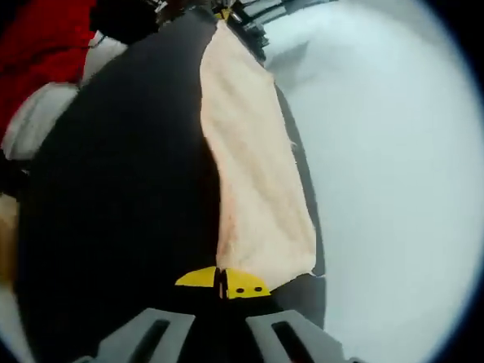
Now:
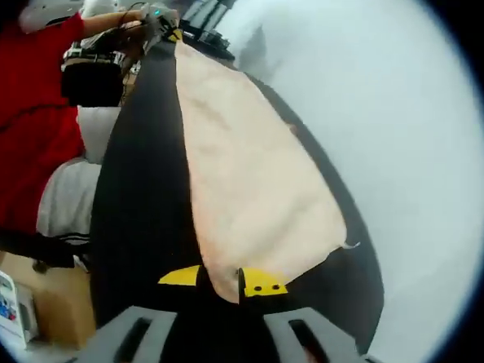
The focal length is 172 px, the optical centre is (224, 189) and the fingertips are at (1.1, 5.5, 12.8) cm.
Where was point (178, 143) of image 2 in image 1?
[190, 102]
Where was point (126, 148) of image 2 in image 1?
[129, 87]
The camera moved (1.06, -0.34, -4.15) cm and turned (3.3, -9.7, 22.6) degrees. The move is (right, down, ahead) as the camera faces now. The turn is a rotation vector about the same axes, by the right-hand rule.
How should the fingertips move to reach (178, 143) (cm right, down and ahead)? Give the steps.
Match in image 1: (190, 102)
Lens distortion: too large to triangulate
Depth by eye: about 18.7 cm
Right of the camera: about -5.3 cm
Down from the camera: about -5.1 cm
Offset = (right, down, depth) - fingertips = (-5.3, -5.1, 18.7) - (1.1, 5.5, 12.8) = (-6.4, -10.6, 5.9) cm
Between the fingers? no
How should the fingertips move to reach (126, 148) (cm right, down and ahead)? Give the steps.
Match in image 1: (129, 87)
Lens distortion: too large to triangulate
Depth by eye: about 14.9 cm
Right of the camera: about -9.7 cm
Down from the camera: about -4.0 cm
Offset = (right, down, depth) - fingertips = (-9.7, -4.0, 14.9) - (1.1, 5.5, 12.8) = (-10.8, -9.5, 2.1) cm
Between the fingers? no
